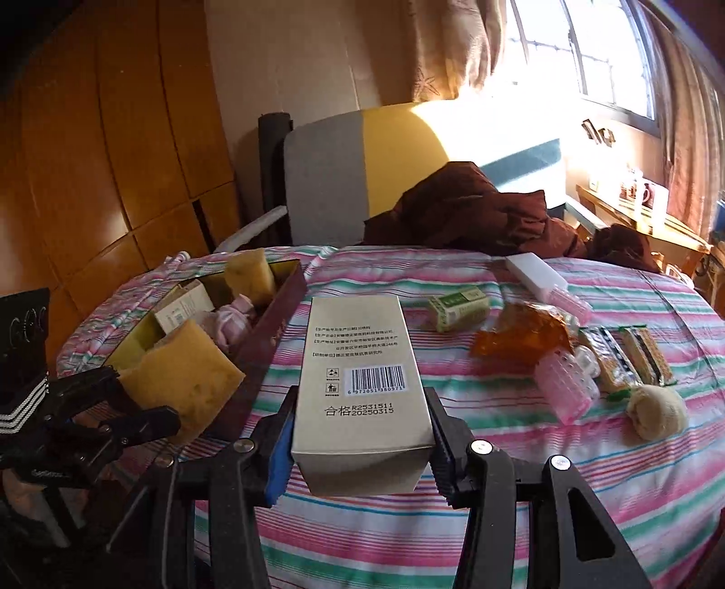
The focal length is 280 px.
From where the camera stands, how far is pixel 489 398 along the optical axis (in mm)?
233

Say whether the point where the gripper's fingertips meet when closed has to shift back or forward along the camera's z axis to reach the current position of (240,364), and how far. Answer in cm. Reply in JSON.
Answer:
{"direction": "forward", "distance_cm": 11.1}

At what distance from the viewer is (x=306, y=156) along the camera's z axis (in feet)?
3.298

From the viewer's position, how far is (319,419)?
94mm

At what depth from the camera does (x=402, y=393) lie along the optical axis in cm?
10.3

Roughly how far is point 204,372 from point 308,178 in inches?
42.97

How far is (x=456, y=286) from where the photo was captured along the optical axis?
392mm

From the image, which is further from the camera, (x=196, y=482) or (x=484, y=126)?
(x=484, y=126)

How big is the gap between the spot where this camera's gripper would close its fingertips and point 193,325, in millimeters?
108

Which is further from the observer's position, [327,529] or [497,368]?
[497,368]

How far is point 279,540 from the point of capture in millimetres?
151

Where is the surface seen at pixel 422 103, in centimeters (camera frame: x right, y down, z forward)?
(23.8, -83.0, 81.7)

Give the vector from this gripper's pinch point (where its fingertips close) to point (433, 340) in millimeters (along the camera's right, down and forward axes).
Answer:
(81, -11, 181)

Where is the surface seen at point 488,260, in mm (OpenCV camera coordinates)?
(217, -100, 434)

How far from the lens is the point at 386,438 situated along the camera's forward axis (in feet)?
0.285

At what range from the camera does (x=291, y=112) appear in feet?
3.610

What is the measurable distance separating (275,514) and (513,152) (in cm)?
111.0

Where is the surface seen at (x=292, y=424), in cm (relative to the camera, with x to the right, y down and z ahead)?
(-2.5, 3.9, 9.5)

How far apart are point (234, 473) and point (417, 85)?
1285 millimetres

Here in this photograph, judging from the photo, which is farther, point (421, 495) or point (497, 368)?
point (497, 368)

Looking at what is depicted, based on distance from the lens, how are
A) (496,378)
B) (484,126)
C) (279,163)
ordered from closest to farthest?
(496,378) → (484,126) → (279,163)

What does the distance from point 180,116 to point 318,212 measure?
95.5cm

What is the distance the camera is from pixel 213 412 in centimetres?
14.9

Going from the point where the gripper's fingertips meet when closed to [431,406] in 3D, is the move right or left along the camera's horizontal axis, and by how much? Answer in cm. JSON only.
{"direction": "right", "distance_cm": 2.6}

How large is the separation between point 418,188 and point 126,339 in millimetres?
617

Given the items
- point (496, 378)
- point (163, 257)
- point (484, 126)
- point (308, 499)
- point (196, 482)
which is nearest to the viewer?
point (196, 482)

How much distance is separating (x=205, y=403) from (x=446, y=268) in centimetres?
39.0
